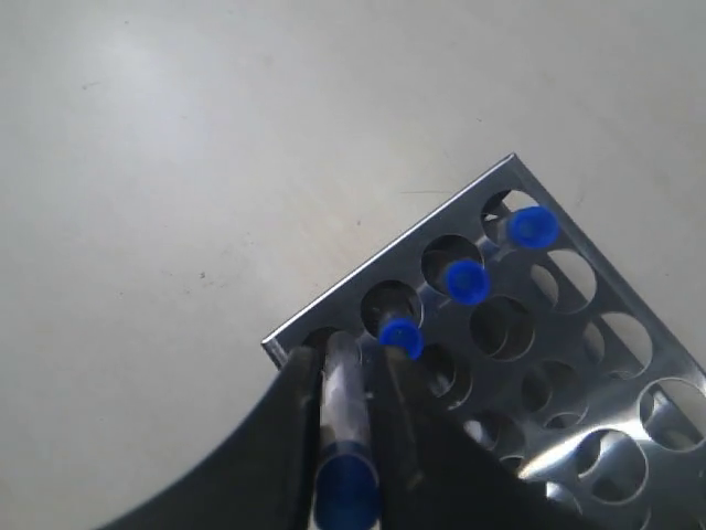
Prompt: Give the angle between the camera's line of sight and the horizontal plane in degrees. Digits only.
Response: 82

